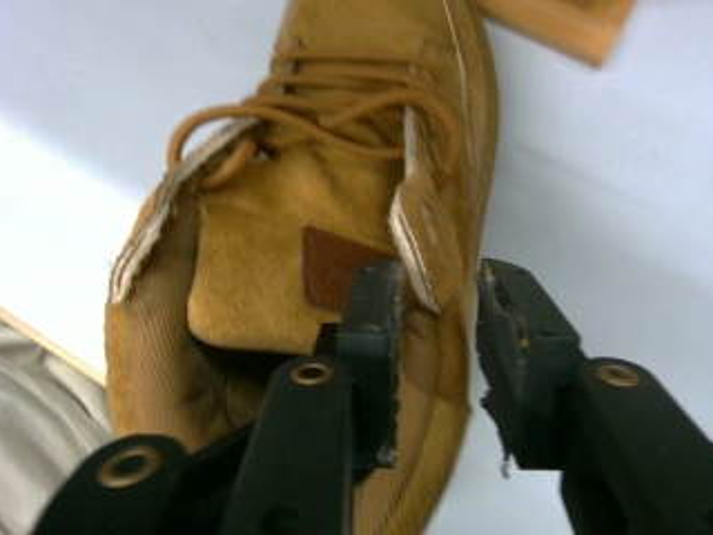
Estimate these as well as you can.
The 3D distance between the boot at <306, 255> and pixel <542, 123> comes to seventeen centimetres.
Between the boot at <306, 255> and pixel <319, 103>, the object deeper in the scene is pixel <319, 103>.
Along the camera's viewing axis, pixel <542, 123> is twenty-four centimetres out.
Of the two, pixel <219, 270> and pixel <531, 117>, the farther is pixel <531, 117>.
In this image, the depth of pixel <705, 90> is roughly twenty-three centimetres.
